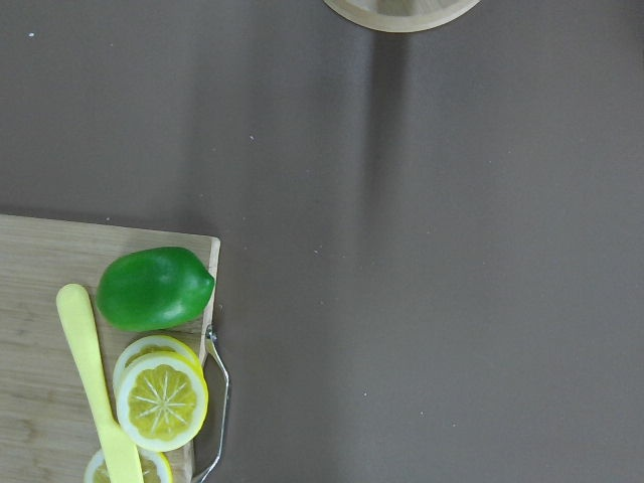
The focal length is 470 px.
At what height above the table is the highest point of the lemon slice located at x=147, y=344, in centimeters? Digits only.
2.4

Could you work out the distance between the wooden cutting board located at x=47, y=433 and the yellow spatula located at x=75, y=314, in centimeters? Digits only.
8.6

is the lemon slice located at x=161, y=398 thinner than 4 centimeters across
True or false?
False.

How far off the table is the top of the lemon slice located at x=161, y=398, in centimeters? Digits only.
3.3

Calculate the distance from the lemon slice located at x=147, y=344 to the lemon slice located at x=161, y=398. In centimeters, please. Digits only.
3.6

